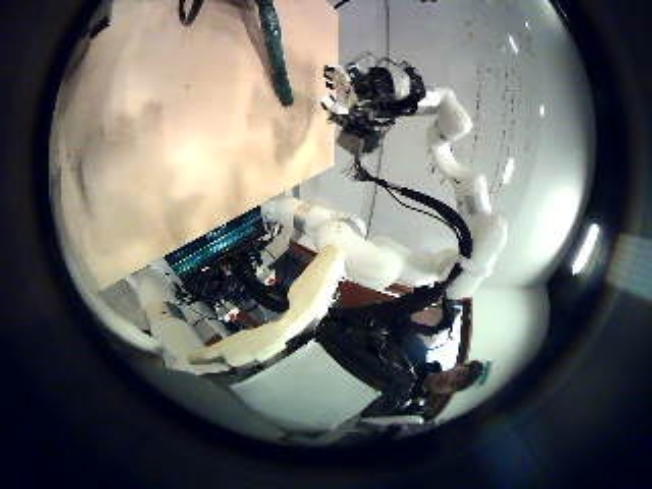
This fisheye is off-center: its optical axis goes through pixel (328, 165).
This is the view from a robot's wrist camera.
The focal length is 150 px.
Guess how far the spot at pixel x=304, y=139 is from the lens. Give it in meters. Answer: Its depth is about 0.55 m.
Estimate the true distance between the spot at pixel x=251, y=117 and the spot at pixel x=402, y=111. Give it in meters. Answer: About 0.36 m, straight-line.
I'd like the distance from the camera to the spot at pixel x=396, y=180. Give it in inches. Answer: The camera is 44 in from the spot at pixel x=396, y=180.
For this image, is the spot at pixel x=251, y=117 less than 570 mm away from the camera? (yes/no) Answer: yes
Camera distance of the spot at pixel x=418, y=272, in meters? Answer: Close to 0.25 m.
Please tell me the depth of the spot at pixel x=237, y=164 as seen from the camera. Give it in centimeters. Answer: About 34 cm.
